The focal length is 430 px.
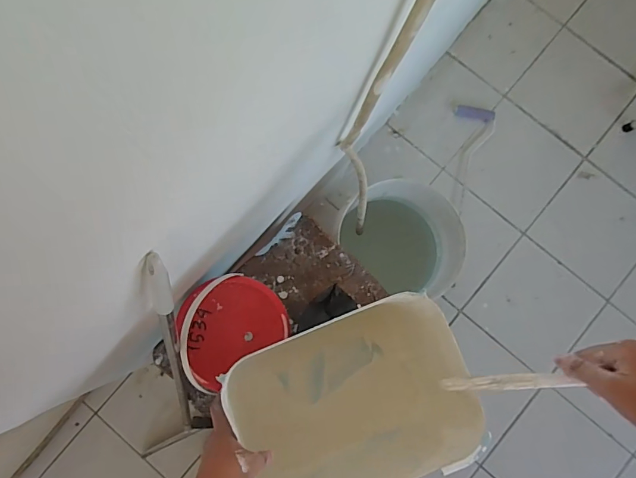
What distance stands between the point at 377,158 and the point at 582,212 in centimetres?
64.5

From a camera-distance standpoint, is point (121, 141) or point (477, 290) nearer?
point (121, 141)

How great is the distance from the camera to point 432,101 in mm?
1480

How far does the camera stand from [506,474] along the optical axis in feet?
4.349

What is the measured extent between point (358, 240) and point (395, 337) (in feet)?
1.691

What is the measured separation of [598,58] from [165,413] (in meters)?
1.741

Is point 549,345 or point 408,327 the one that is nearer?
point 408,327

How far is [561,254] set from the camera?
1.438 m

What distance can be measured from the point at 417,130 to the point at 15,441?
4.722ft

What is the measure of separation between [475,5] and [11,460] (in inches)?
74.73

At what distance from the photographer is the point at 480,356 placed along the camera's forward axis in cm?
135.7

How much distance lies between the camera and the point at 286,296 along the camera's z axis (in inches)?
35.57

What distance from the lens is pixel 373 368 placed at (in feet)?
2.261

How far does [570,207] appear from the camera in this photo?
1.469m

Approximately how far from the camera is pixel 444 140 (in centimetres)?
146.3

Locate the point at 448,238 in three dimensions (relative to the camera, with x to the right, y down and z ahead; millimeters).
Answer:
(309, 2, 1117)

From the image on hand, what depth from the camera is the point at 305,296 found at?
0.906 m

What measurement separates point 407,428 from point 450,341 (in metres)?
0.181

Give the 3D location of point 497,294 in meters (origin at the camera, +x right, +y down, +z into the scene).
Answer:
(0.527, 0.171, 1.389)

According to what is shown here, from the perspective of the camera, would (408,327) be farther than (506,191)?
No

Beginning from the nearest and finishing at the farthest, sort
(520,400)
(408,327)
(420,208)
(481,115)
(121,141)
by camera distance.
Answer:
1. (121,141)
2. (408,327)
3. (420,208)
4. (520,400)
5. (481,115)

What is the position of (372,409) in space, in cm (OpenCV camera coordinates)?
(8.0, 26.5, 67.1)

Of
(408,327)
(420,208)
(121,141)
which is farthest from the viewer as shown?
(420,208)
